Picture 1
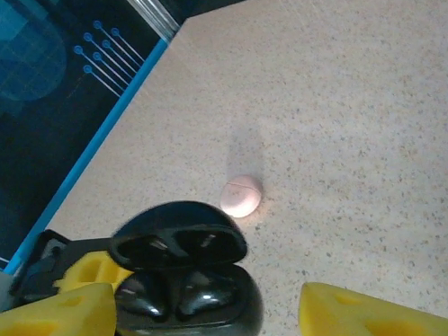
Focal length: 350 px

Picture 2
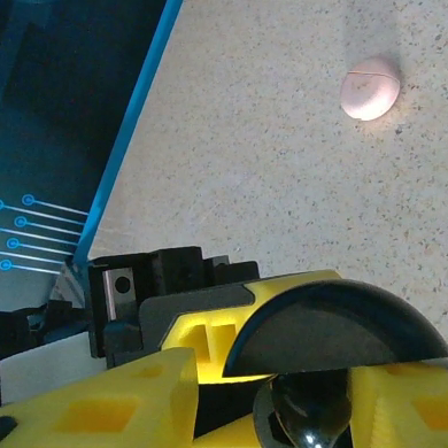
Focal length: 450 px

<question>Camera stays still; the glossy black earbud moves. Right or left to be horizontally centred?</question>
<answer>Left</answer>
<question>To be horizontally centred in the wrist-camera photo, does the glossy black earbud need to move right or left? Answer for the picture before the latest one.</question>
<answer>Right</answer>
